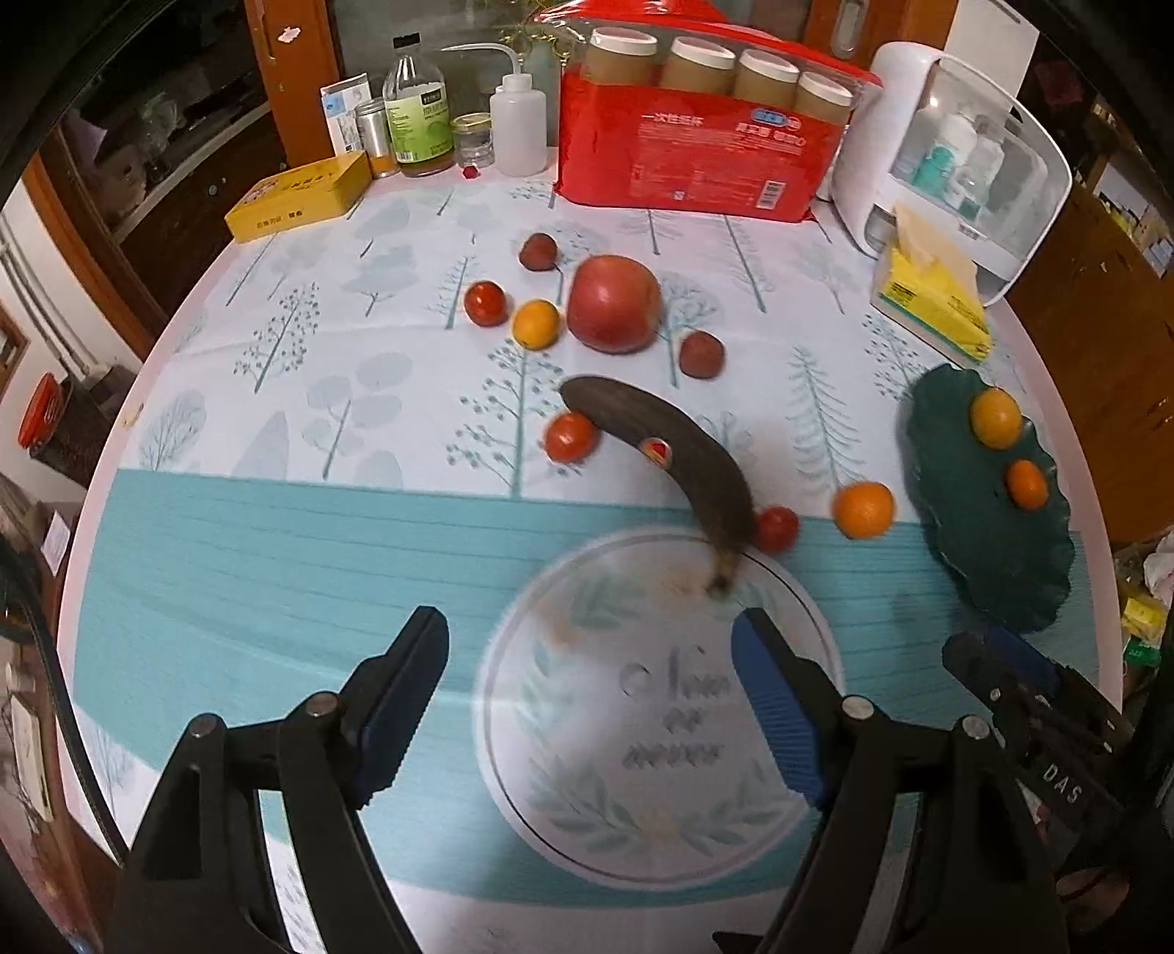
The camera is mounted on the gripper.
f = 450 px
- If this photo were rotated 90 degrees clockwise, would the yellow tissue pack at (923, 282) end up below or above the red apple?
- Below
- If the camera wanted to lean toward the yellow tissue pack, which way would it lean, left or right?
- Right
